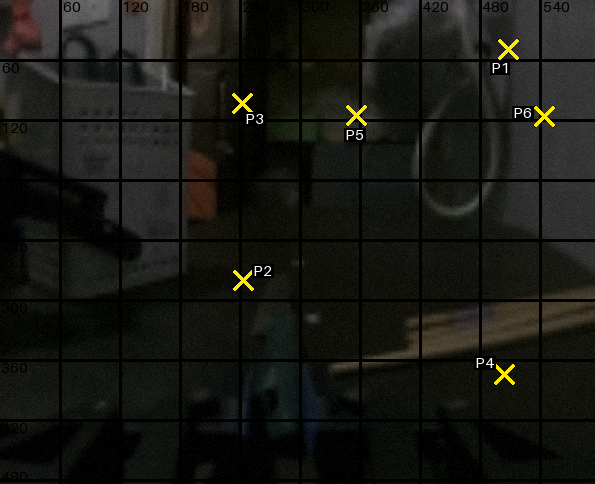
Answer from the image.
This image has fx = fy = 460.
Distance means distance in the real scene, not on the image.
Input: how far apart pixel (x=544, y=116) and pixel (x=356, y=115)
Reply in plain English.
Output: approx 172 centimeters
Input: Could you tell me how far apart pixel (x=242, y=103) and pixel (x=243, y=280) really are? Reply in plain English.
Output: ~168 centimeters
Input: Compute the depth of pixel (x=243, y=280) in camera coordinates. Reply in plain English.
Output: Close to 36 centimeters.
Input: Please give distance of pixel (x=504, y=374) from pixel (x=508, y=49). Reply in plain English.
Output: Around 87 centimeters, point to point.
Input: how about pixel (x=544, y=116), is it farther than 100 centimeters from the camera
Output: no
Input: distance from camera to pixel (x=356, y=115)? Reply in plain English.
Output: 229 centimeters or so.
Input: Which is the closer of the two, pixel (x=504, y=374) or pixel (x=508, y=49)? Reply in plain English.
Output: pixel (x=504, y=374)
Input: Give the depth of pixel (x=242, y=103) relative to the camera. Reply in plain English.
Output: That's 191 centimeters.
